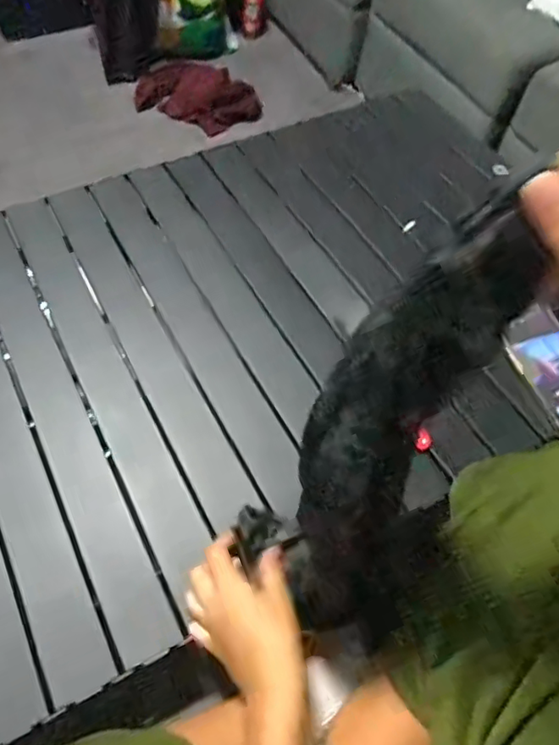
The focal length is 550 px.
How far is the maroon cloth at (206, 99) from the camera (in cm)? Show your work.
Edges: (143, 75), (260, 118)
Actual size ~ 35.5 cm
Size in pixels = sqrt((260 - 143)**2 + (118 - 75)**2) = 125 px
Depth = focal length * actual size / size in pixels = 550 * 35.5 / 125 = 156.2 cm
